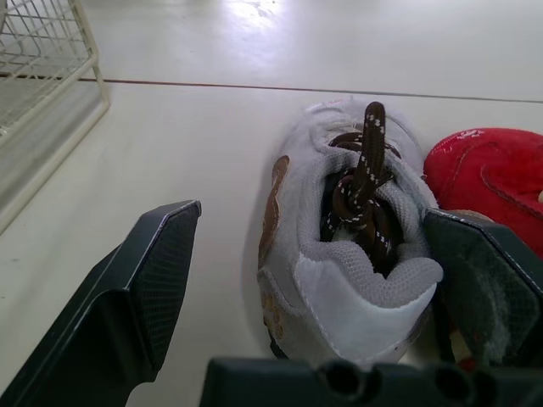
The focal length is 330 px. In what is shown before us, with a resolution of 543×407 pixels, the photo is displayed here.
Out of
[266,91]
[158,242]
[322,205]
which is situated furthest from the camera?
[266,91]

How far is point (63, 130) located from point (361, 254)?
0.690 feet

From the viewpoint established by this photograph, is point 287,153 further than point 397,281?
Yes

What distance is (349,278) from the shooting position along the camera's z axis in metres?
0.07

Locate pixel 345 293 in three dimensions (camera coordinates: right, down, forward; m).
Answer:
(0.016, 0.020, 0.073)

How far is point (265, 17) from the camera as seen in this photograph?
0.33 m

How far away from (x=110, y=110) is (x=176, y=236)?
0.18 metres

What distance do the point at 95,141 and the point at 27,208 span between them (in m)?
0.06

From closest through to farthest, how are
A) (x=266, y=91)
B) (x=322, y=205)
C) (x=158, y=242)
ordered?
(x=158, y=242), (x=322, y=205), (x=266, y=91)

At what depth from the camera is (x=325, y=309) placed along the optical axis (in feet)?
0.25

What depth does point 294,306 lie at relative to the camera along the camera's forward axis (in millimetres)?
86

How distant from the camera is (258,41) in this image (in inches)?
11.47

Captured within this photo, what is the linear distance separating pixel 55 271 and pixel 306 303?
12.4 cm

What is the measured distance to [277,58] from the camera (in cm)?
27.2

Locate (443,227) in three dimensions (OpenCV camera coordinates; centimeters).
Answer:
(4.4, 0.6, 8.5)

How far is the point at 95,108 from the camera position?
8.83 inches

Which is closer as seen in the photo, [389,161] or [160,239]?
[160,239]

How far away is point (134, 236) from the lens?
70 millimetres

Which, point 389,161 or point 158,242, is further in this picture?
point 389,161

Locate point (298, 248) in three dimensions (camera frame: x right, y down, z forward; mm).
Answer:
(7, 12, 87)

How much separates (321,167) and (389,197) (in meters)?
0.02

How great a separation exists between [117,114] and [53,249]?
10.3 centimetres

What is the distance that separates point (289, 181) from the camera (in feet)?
0.36
